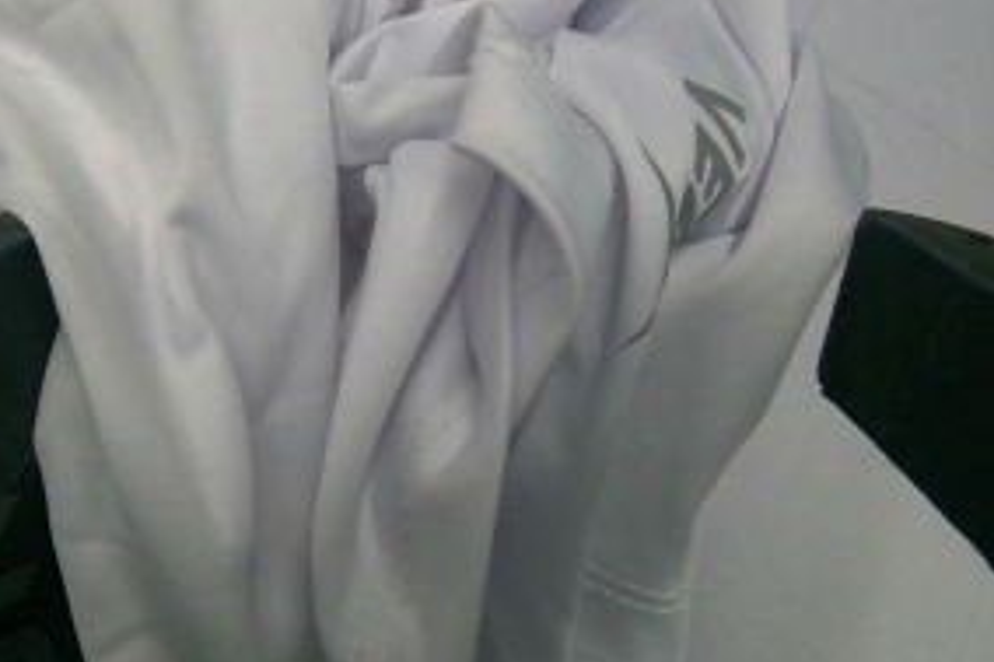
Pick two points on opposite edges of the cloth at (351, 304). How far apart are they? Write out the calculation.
True size ≈ 8.6 cm
Edge pixels: (57, 304), (817, 304)
Apparent size = 817 − 57 = 760 px
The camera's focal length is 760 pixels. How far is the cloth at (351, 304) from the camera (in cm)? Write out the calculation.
Distance from the camera = focal length × true size / apparent size = 760 × 8.6 / 760 = 8.6 cm
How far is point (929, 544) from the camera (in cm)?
16.9
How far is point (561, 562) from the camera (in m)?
0.099
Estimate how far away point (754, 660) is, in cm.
15.5
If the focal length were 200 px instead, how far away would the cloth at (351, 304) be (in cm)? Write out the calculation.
Distance from the camera = focal length × true size / apparent size = 200 × 8.6 / 760 = 2.3 cm
